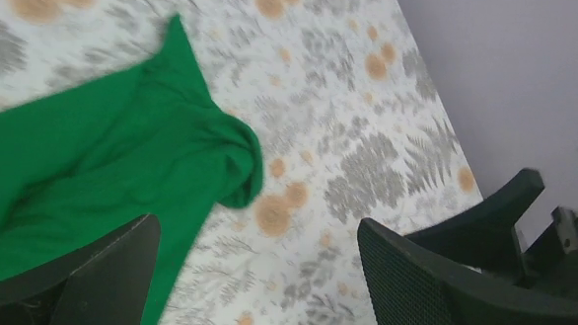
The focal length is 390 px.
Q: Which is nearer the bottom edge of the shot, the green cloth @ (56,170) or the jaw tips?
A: the jaw tips
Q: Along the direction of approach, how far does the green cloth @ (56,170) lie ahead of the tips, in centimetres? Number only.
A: 13.1
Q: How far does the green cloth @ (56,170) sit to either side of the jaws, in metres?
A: left 0.171
